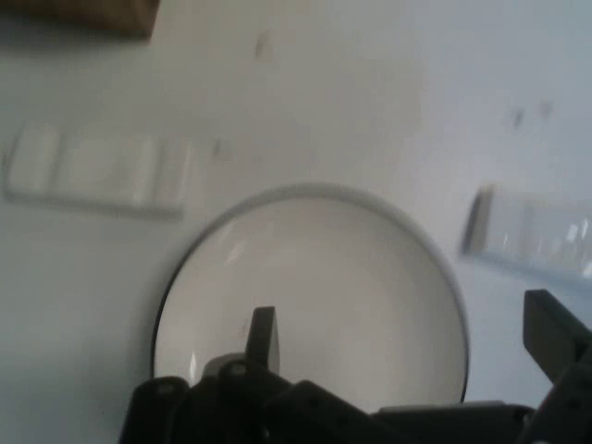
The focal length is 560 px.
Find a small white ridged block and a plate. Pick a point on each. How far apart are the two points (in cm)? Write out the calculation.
Small white ridged block: pixel (136, 173), depth ~ 36.0 cm
Plate: pixel (363, 293), depth ~ 36.1 cm
Offset in the image plane ~ 16.5 cm
Depth offset = 36.1 - 36.0 = 0.1 cm
Distance = sqrt(offset in the image plane**2 + depth offset**2) = sqrt(16.5**2 + 0.1**2) = 16.5 cm
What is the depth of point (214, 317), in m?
0.349
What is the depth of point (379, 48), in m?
0.383
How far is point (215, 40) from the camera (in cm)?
37.8
